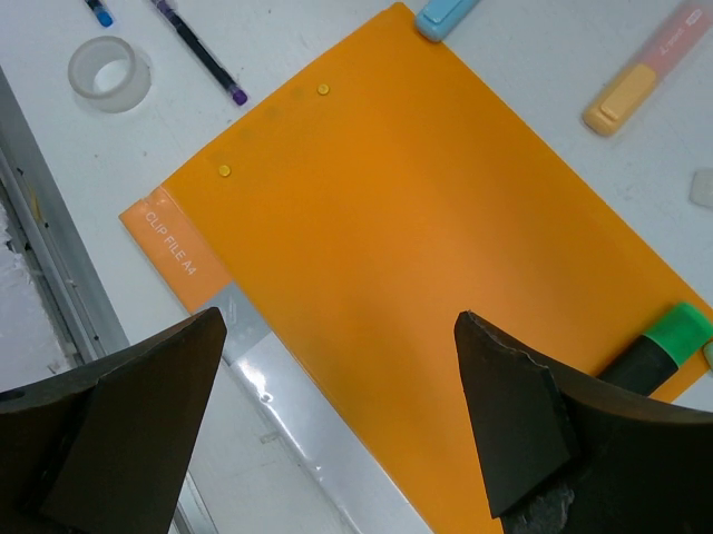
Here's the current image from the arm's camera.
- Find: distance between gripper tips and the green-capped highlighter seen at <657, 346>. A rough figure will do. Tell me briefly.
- approx 207 mm
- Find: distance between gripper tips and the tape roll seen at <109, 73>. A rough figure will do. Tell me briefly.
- approx 301 mm
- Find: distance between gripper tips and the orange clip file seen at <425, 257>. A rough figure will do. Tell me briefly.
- approx 140 mm
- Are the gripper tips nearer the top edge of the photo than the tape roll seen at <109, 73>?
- no
